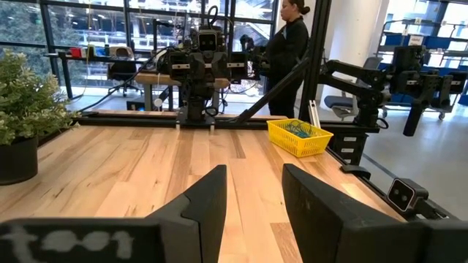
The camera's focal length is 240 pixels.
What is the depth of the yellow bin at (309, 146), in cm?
64.1
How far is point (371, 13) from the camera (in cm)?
335.9
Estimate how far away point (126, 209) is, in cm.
36.8
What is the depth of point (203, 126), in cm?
75.5
